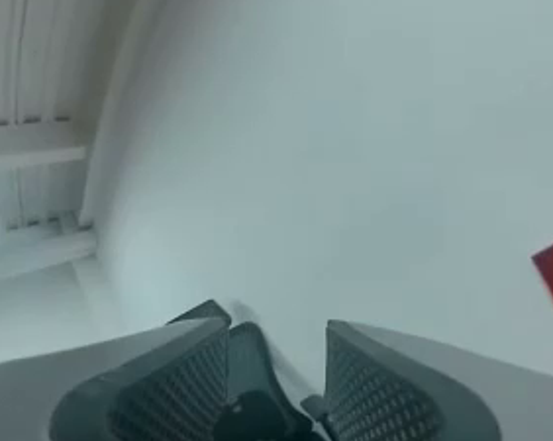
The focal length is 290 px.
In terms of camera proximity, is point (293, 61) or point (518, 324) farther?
point (293, 61)

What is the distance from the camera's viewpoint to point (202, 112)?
1029 millimetres

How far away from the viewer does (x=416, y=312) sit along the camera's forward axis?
0.692 metres

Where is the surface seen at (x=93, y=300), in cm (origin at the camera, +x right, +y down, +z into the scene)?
(-147.8, 67.7, 216.9)

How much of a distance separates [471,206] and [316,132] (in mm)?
421

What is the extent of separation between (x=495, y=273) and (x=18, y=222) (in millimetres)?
3005

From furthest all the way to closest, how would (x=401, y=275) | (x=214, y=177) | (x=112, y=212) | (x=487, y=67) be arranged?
(x=112, y=212)
(x=214, y=177)
(x=401, y=275)
(x=487, y=67)

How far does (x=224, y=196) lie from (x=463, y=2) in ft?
2.965

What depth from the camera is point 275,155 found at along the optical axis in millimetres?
866

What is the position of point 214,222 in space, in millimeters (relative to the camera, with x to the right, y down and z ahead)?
(-236, 9, 1118)

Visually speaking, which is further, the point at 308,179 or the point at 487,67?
the point at 308,179

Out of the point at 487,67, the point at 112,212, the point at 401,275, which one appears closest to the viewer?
the point at 487,67

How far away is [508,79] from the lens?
445 mm

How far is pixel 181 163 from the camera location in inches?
46.44

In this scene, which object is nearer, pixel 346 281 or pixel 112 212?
pixel 346 281

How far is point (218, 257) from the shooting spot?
114.9 centimetres

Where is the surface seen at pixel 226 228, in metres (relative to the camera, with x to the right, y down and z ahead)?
(-0.183, 0.030, 1.080)

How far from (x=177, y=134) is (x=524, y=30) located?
1172 millimetres

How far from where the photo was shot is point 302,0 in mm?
684

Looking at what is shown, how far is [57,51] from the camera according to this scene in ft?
3.833

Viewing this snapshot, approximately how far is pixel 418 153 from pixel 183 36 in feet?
3.247

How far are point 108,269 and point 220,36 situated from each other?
1887 millimetres

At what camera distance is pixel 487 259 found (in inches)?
22.04
